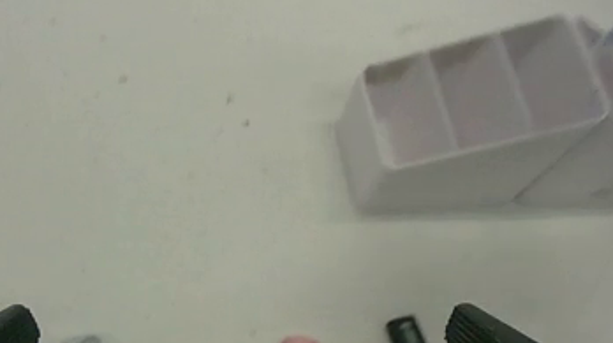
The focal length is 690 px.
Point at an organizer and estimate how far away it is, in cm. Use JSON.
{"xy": [532, 115], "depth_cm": 51.8}
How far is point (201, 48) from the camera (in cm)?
60.1
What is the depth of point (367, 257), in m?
0.543
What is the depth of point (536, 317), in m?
0.550
